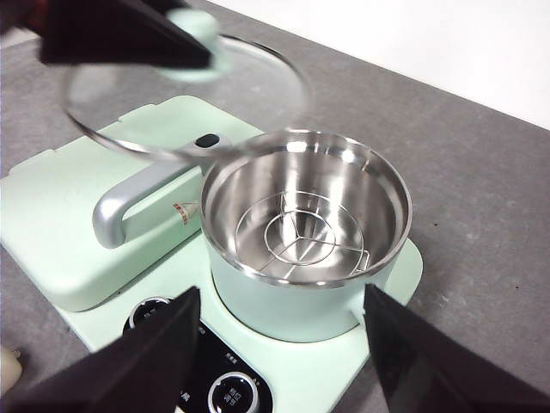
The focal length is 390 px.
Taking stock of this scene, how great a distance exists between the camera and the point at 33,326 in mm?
354

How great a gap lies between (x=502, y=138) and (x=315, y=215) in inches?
15.47

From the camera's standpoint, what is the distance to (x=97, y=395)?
68 millimetres

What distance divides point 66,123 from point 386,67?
545 millimetres

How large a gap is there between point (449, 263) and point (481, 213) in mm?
96

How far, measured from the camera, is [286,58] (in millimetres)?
732

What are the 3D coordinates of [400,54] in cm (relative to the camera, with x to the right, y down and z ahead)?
(20.8, -26.5, 68.7)

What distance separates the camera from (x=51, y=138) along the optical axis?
546mm

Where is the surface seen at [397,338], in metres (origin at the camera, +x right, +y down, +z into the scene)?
(0.028, 0.032, 0.093)

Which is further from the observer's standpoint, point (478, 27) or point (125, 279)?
point (478, 27)

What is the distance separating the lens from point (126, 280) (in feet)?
1.047

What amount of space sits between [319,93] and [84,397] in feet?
2.068

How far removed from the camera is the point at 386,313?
0.327ft

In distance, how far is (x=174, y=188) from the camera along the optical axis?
0.345 meters

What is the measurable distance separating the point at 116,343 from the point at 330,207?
0.878 ft

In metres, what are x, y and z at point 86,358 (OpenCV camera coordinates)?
(-0.040, 0.032, 0.081)

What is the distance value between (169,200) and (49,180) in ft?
0.392

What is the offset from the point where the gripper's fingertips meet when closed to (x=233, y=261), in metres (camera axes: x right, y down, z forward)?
(-0.032, 0.006, 0.125)

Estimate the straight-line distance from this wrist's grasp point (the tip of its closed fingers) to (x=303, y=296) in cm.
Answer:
12.6

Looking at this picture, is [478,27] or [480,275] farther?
[478,27]

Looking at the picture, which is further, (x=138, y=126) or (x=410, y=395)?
(x=138, y=126)

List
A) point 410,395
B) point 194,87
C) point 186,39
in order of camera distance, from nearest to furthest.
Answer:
point 410,395 < point 186,39 < point 194,87

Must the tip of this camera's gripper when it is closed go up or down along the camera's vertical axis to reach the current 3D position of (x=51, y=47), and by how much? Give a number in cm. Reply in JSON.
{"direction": "up", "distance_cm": 10.3}

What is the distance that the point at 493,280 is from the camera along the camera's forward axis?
40.5cm

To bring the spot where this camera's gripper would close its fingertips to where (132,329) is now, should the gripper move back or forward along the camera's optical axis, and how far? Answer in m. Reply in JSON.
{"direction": "back", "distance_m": 0.030}

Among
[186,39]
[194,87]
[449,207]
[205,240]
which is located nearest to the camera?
[186,39]

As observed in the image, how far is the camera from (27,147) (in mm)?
531
